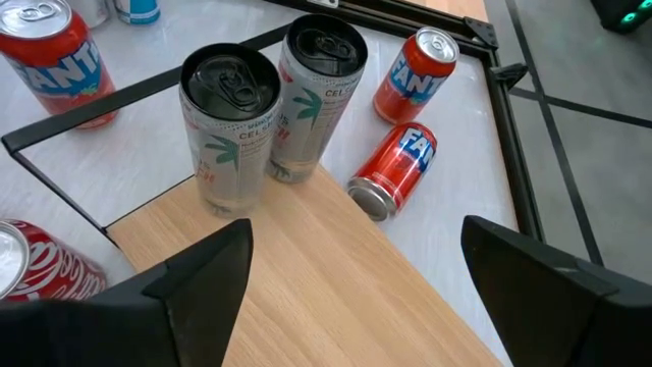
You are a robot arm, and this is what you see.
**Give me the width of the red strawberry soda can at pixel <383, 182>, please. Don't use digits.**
six centimetres

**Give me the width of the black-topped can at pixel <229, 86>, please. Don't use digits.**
five centimetres

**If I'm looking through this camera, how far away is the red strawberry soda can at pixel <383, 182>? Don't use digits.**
thirty-four centimetres

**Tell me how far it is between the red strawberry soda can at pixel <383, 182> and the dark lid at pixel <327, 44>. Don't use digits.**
seventeen centimetres

